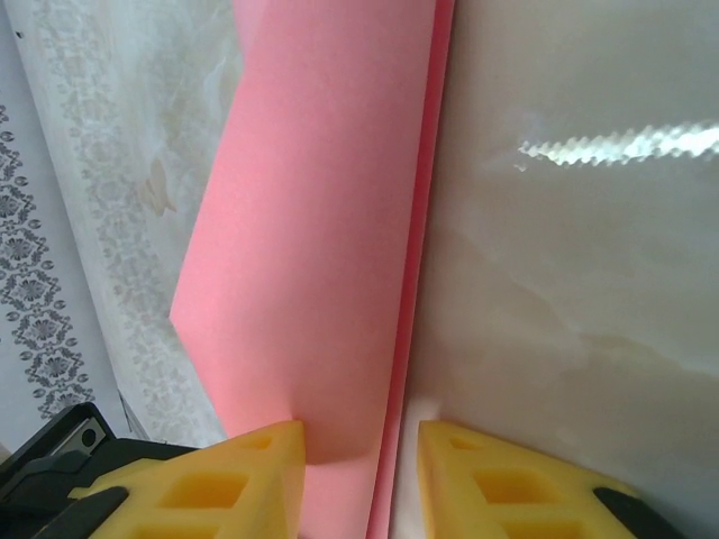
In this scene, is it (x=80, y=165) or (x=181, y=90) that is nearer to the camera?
(x=181, y=90)

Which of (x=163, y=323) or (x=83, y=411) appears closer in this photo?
(x=83, y=411)

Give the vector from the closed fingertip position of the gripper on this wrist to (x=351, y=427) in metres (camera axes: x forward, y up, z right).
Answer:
(0.005, 0.001, -0.003)

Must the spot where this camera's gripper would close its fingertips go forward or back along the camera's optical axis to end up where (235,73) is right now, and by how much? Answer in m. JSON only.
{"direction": "forward", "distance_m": 0.032}

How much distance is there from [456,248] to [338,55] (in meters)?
0.04

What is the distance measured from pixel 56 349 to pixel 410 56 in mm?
735

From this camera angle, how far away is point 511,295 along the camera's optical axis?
2.84 inches

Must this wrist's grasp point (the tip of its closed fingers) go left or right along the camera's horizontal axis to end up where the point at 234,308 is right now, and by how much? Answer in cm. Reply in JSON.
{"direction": "left", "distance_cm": 2.8}

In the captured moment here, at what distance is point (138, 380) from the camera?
45.3 centimetres

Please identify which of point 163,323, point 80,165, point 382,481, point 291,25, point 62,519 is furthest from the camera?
point 80,165

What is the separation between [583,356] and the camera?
6.5 cm

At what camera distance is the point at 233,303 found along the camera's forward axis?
0.10 metres

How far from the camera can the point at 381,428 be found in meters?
0.10

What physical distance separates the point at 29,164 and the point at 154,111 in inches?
20.68

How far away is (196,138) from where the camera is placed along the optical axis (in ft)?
0.53

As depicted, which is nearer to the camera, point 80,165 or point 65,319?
point 80,165

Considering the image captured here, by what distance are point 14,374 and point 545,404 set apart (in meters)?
0.75

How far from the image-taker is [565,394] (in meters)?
0.07

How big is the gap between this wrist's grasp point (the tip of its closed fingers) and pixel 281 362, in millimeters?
24

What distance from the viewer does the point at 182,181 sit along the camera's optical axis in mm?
184

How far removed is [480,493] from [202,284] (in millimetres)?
71

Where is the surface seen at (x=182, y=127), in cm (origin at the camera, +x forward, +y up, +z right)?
(16.8, 5.6, -6.8)

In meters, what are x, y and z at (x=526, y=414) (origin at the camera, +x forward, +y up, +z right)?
(0.076, -0.024, 0.029)

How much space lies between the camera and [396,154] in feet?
0.25

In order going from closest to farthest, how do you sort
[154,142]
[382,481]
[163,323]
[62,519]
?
[62,519] → [382,481] → [154,142] → [163,323]

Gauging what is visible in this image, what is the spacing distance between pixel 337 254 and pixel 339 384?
2.9 centimetres

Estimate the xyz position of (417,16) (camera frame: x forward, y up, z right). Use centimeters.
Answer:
(6.8, 4.0, 0.9)
